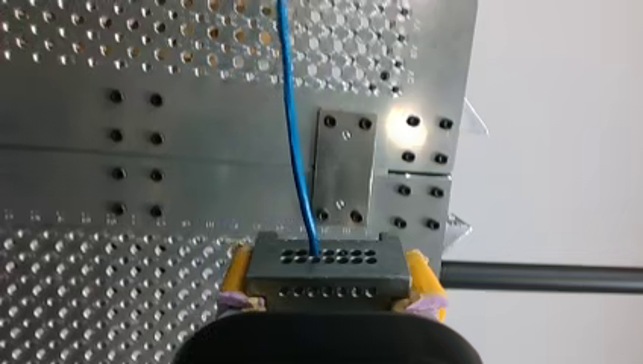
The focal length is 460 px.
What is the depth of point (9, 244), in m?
0.383
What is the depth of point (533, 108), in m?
0.430
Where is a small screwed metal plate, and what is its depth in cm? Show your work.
Position in the image: (345, 170)
Endpoints: (338, 224), (347, 113)
Apparent span = sqrt((347 - 338)^2 + (224 - 113)^2) = 111 px
True span: about 9.8 cm
Distance from the camera = focal length * true span / apparent span = 460 * 9.8 / 111 = 40.6 cm
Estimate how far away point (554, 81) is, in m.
0.424
